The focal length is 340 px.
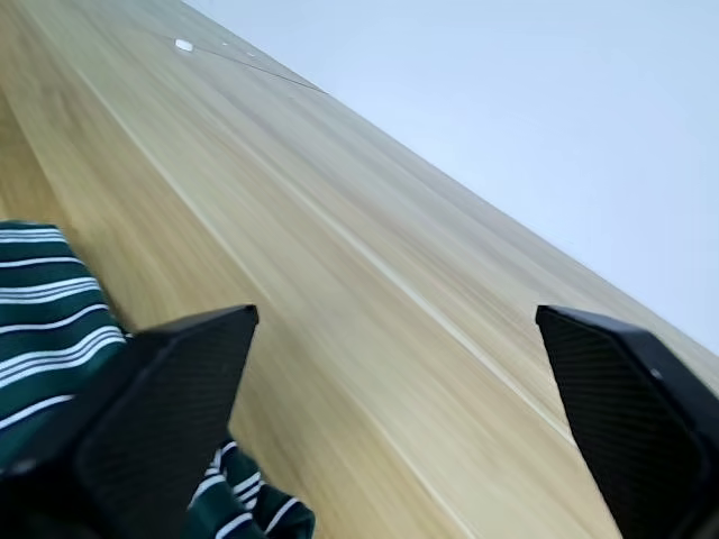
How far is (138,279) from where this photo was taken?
0.221 metres

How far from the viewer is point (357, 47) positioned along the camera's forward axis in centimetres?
67.9

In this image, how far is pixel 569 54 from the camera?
1.770 feet

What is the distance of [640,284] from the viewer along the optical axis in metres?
0.559

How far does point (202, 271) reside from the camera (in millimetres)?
253

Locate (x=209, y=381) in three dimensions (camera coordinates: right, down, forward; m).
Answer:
(-0.033, 0.020, 0.073)

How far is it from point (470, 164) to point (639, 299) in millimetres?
375

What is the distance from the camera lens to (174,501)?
0.208 feet

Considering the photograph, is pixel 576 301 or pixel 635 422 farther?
pixel 576 301

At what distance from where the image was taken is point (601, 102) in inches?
21.01

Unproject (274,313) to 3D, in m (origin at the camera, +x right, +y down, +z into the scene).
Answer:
(-0.067, 0.018, 0.251)

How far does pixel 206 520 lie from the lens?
0.136 m

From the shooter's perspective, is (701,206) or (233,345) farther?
(701,206)

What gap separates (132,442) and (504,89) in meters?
0.711

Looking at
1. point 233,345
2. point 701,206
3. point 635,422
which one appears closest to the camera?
point 635,422

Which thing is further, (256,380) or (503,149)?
(503,149)

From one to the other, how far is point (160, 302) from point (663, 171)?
67.7cm

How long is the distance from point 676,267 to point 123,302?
704mm

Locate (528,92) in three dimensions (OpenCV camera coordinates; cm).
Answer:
(27.8, -33.4, 58.1)

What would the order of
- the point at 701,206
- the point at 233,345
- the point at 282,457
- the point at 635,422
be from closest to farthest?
1. the point at 635,422
2. the point at 233,345
3. the point at 282,457
4. the point at 701,206

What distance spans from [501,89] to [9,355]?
70.4 centimetres

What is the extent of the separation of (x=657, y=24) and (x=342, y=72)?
532 millimetres

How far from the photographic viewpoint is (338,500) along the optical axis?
168 millimetres
